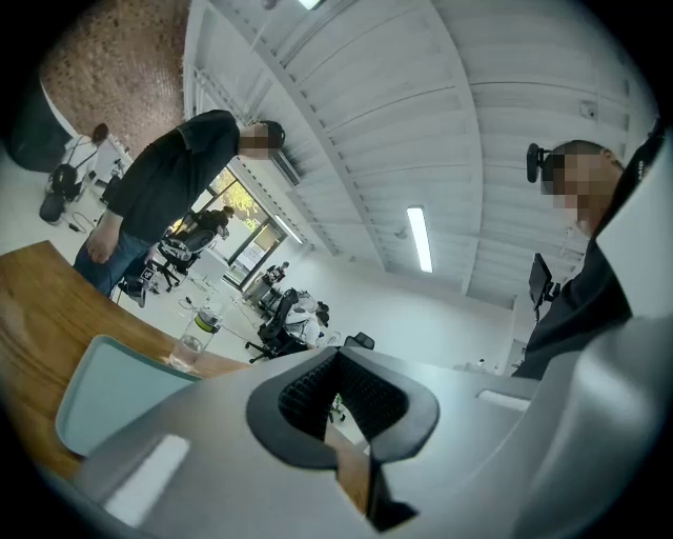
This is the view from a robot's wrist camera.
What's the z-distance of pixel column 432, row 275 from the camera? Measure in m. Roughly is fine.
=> I'd estimate 2.90 m.
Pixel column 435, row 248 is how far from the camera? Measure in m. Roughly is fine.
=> Roughly 2.33 m from the viewpoint.
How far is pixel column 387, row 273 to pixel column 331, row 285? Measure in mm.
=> It's about 1464 mm.
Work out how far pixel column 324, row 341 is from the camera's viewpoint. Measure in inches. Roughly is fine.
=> Roughly 125 in from the viewpoint.
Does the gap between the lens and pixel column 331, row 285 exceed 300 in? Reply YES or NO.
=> NO.
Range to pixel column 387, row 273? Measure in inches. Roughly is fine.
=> Around 141 in.
